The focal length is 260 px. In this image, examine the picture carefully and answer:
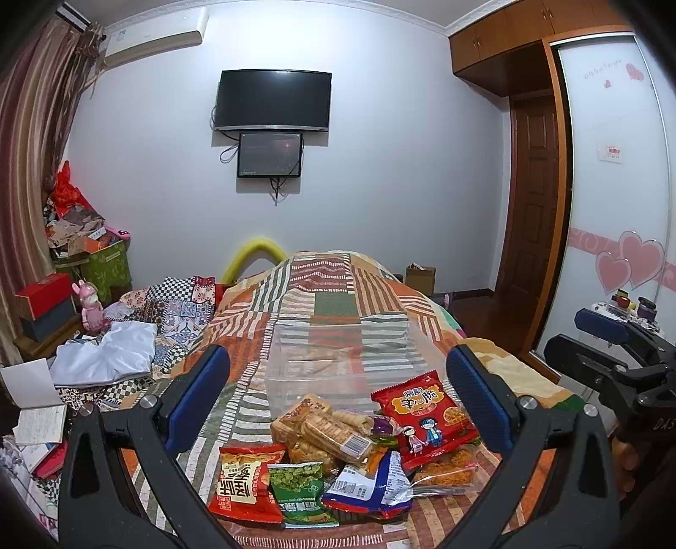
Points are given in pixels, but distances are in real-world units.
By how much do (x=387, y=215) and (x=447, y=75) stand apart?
1.40m

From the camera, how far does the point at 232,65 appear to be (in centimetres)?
123.0

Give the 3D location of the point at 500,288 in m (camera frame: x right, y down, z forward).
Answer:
(1.568, 0.159, 2.178)

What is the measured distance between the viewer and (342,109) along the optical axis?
1.52 meters

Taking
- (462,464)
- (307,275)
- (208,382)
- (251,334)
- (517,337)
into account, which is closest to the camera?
(208,382)

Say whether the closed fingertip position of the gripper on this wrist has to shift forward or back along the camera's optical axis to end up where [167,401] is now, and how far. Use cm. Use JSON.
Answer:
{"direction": "back", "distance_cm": 6.6}

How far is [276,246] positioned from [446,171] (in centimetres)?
144.2

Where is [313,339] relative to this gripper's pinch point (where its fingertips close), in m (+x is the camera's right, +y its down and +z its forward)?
(-0.053, 0.108, 0.411)

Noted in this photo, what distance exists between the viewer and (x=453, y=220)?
6.583 feet

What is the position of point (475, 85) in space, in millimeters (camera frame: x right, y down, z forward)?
(1252, -1715, 1667)

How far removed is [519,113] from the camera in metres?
1.64

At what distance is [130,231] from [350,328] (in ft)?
5.70

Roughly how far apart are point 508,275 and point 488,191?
2.635 feet

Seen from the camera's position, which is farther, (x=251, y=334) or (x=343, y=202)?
(x=343, y=202)

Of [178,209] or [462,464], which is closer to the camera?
[462,464]

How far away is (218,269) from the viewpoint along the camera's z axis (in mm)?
1644

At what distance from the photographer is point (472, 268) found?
2224mm

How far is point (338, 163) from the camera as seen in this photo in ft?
5.38

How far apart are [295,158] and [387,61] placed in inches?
43.33

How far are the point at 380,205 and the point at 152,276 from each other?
1.74m

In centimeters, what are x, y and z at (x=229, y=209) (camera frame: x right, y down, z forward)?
(-71.3, -40.7, 155.1)

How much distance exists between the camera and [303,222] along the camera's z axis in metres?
1.70

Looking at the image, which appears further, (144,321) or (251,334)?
(144,321)

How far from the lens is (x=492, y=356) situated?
0.48m

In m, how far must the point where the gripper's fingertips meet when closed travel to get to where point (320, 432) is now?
0.15

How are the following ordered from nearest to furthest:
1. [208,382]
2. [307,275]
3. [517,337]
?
1. [208,382]
2. [307,275]
3. [517,337]

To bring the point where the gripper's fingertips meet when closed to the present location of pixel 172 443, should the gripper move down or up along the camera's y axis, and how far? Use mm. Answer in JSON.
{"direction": "down", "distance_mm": 17}
